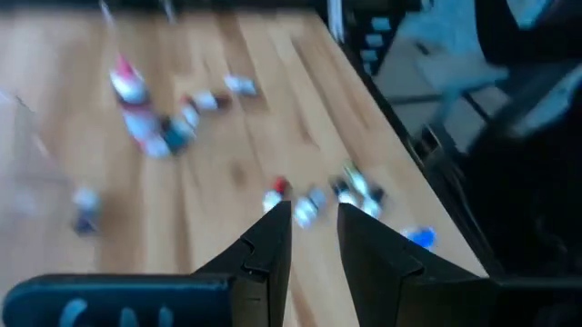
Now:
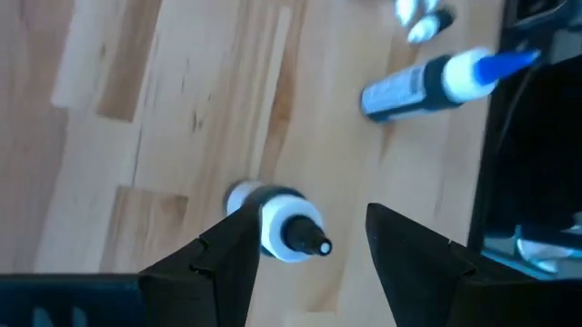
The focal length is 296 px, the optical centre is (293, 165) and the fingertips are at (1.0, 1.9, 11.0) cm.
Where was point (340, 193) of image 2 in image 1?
out of view
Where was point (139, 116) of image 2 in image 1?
out of view
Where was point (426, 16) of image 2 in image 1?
[365, 198]
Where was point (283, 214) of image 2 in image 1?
out of view
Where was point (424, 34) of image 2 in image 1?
[371, 211]
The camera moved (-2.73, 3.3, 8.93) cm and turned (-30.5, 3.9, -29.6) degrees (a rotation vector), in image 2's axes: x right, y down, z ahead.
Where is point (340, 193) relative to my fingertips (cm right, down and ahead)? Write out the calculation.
Same point in image 1: out of view, so can't triangulate
Estimated depth: about 24.4 cm
Right of the camera = (x - centre x) * depth / focal length = (340 - 293) * 24.4 / 296 = 3.9 cm
Down from the camera = (y - centre y) * depth / focal length = (193 - 165) * 24.4 / 296 = 2.3 cm
Offset = (right, down, depth) - fingertips = (3.9, 2.3, 24.4) - (1.0, 1.9, 11.0) = (2.9, 0.4, 13.4) cm
Between the fingers? no
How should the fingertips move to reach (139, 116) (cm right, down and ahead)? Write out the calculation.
Same point in image 1: out of view, so can't triangulate
Estimated depth: about 18.9 cm
Right of the camera = (x - centre x) * depth / focal length = (139 - 293) * 18.9 / 296 = -9.8 cm
Down from the camera = (y - centre y) * depth / focal length = (116 - 165) * 18.9 / 296 = -3.1 cm
Offset = (right, down, depth) - fingertips = (-9.8, -3.1, 18.9) - (1.0, 1.9, 11.0) = (-10.8, -5.0, 7.9) cm
Between the fingers? no
